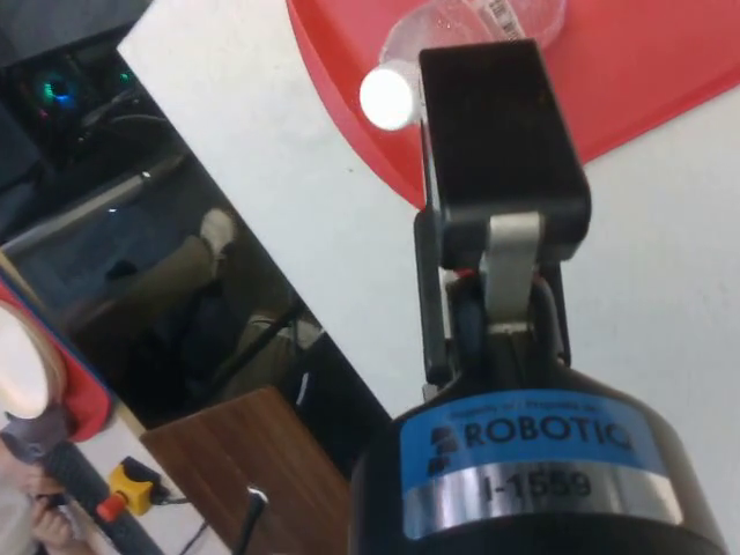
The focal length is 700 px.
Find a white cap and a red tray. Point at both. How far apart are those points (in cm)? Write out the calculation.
White cap: at (389, 89), depth ~ 34.9 cm
Red tray: at (630, 63), depth ~ 50.6 cm
Gap across the image ~ 18.7 cm
Depth gap = 50.6 - 34.9 = 15.7 cm
Distance = sqrt(gap across the image**2 + depth gap**2) = sqrt(18.7**2 + 15.7**2) = 24.4 cm
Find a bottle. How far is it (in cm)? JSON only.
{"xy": [441, 23], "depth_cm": 38.5}
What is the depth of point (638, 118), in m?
0.523
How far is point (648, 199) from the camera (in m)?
0.554
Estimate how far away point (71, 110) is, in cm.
148.8
